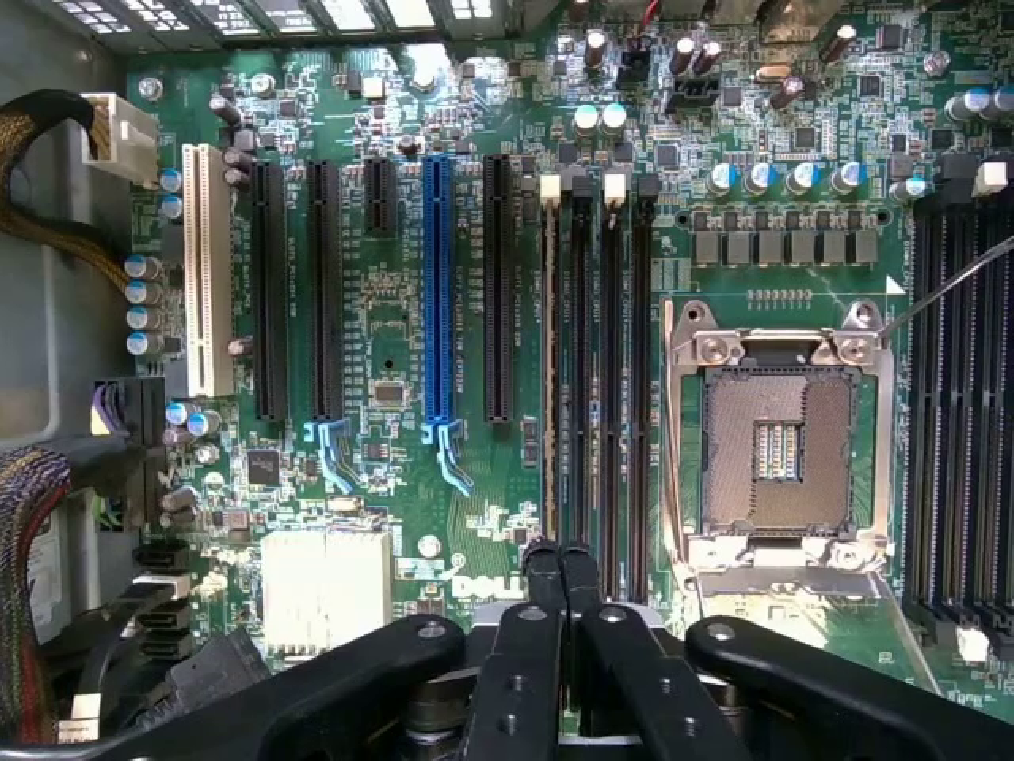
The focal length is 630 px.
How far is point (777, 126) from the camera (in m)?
0.21
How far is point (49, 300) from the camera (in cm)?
20.1
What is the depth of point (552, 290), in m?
0.22
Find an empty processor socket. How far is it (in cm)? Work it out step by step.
Pixel: (777, 452)
Opposite edges: (778, 535), (780, 368)
Apparent size = √((780 − 778)² + (535 − 368)²) = 167 px
Real size ≈ 5.7 cm
Depth = focal length × real size / apparent size = 630 × 5.7 / 167 = 21.5 cm
